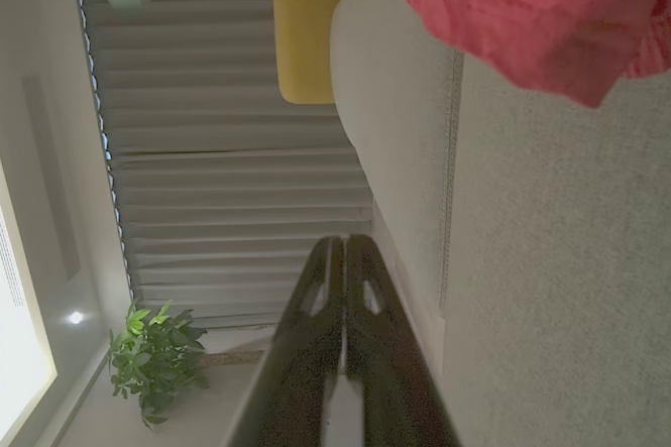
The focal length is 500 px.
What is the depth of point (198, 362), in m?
3.719
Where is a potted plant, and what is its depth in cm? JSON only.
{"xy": [157, 349], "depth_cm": 354.8}
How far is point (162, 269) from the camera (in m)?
4.198
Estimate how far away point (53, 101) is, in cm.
356.9
